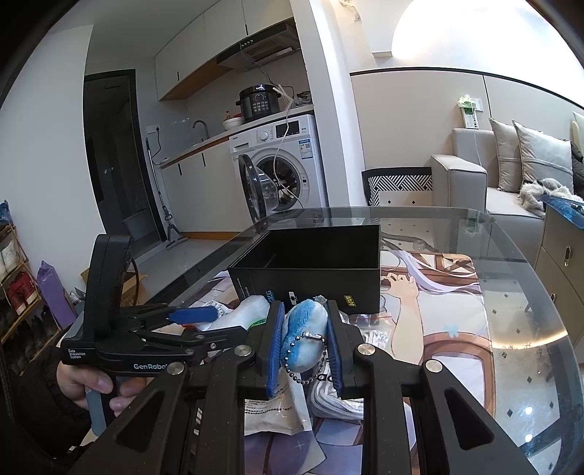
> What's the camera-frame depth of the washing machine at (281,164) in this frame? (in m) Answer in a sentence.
The distance from the camera to the washing machine at (281,164) is 1.263 m.
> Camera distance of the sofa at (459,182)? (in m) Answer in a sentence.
The camera is separated from the sofa at (459,182) by 0.703 m.
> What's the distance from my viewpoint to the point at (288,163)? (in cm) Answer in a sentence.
Measured from the camera, the point at (288,163) is 122.7 cm away.
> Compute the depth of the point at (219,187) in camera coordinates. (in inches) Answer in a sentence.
Looking through the camera, the point at (219,187) is about 65.9 in away.
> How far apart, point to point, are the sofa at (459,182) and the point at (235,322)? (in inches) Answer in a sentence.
distance from the sofa at (459,182) to the point at (235,322) is roughly 36.2 in
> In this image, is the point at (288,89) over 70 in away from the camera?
nope
